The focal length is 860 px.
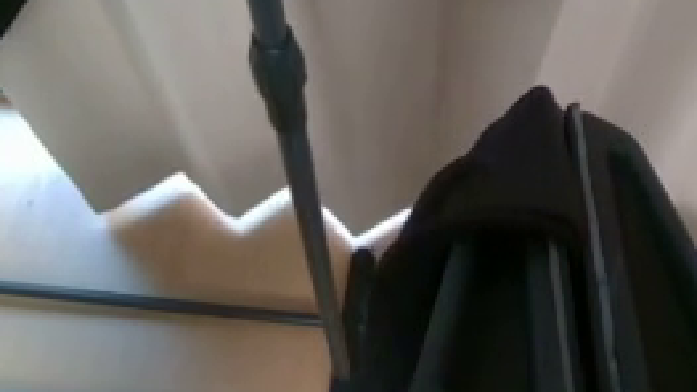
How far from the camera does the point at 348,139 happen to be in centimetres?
118.8

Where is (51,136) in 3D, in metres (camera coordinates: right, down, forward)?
(-0.373, -0.077, 1.168)

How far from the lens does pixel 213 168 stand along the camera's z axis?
1.293 m

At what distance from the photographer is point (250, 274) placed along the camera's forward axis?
1340 mm

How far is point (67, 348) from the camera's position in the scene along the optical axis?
1306 mm

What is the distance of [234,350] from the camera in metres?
1.291

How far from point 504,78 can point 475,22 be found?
0.370ft

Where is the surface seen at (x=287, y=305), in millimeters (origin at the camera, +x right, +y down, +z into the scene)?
(-86, 164, 1316)

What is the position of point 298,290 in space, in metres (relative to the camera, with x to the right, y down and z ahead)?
(-0.071, 0.141, 1.322)

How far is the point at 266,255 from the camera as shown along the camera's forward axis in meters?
1.351

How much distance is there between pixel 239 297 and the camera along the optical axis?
4.352ft

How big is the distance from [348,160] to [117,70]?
1.148 ft

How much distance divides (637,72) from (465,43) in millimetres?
199

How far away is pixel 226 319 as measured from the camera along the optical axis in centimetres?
131.1

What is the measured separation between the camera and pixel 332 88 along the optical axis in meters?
1.067
